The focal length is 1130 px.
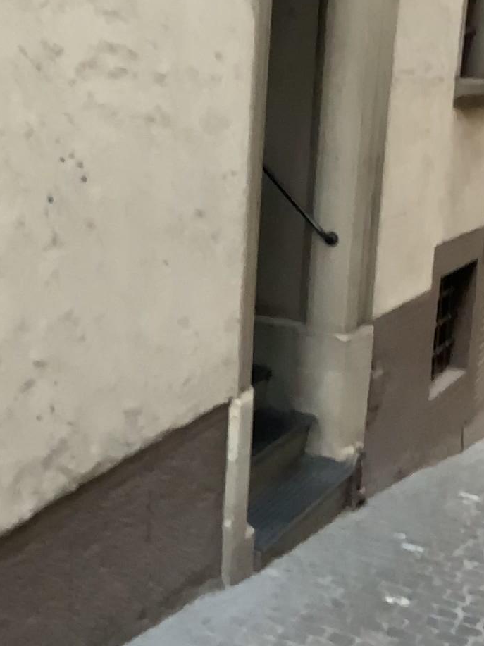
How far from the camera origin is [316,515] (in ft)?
15.0

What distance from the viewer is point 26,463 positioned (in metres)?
2.71

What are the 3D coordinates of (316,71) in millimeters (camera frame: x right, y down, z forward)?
(319, -1074, 4837)

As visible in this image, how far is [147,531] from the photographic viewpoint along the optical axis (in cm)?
341

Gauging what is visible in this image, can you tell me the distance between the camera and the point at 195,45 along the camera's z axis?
10.6 feet

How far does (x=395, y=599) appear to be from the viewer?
3.85 meters

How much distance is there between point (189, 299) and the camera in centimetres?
343

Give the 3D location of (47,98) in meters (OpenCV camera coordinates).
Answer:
(-0.45, -0.51, 2.57)

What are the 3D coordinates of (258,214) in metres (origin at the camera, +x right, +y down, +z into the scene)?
(0.07, -0.47, 4.93)

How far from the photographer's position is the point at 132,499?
329 centimetres

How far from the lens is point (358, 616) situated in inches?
144

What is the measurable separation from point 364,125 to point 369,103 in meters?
0.09

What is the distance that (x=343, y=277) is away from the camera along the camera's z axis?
5002mm
